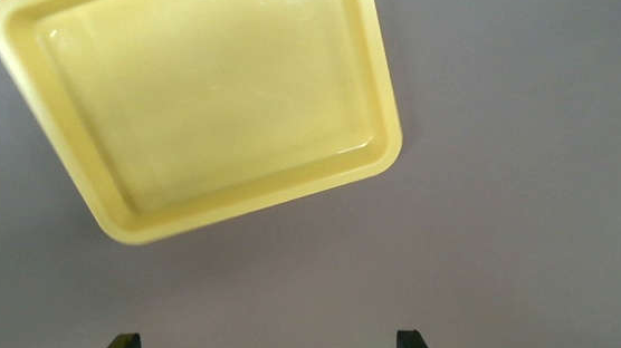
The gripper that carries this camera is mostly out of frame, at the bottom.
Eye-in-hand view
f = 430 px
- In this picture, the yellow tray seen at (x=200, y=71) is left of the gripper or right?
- Going by the photo, left.
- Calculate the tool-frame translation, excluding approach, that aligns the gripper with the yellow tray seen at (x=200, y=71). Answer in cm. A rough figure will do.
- Move the gripper 8 cm to the left and 14 cm up.
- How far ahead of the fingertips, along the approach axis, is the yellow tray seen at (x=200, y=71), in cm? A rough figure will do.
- About 28 cm, forward only.
